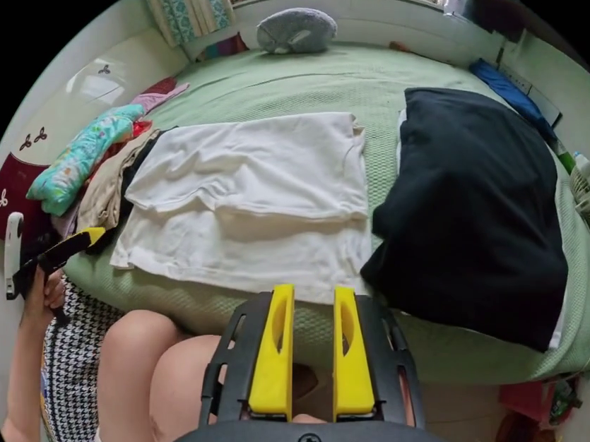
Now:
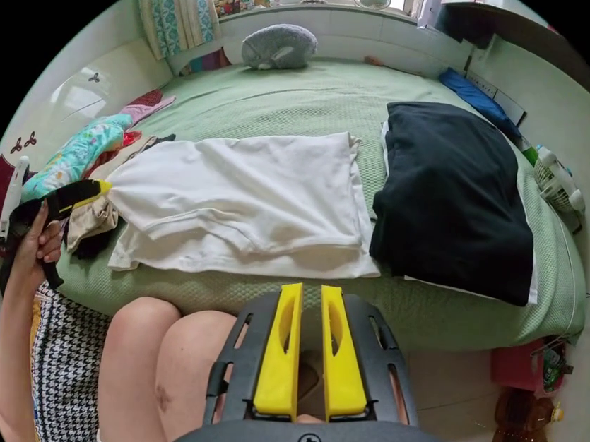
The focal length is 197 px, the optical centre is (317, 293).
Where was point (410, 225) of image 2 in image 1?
[413, 251]
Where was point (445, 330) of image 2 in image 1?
[446, 367]
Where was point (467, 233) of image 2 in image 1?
[488, 265]
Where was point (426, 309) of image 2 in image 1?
[426, 345]
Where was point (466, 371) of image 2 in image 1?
[474, 388]
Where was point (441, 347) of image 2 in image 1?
[440, 381]
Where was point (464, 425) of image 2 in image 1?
out of view
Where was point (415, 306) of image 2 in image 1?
[412, 341]
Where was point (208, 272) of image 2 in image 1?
[194, 283]
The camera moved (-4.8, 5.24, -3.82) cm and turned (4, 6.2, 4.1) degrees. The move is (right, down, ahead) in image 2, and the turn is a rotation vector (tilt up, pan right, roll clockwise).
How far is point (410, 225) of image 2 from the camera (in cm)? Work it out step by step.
Same point in image 1: (413, 251)
Lens distortion: too large to triangulate
Estimated depth: about 22.6 cm
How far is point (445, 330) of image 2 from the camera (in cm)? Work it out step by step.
Same point in image 1: (446, 367)
Lens distortion: too large to triangulate
Estimated depth: about 30.5 cm
